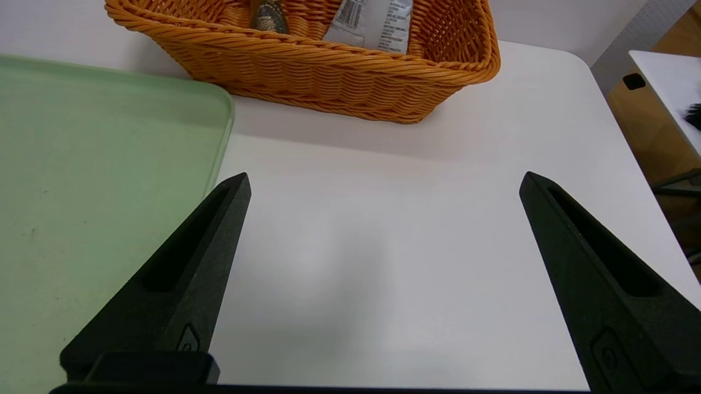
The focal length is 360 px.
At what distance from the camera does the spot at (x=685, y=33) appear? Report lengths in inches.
96.4 in

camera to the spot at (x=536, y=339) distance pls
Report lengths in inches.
9.7 in

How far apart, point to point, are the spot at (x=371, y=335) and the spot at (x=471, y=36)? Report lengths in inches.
10.4 in

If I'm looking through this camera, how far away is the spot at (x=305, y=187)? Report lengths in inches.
11.5 in

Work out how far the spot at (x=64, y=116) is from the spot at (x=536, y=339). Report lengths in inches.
16.0 in

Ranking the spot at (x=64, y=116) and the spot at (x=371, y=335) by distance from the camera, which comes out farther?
The spot at (x=64, y=116)

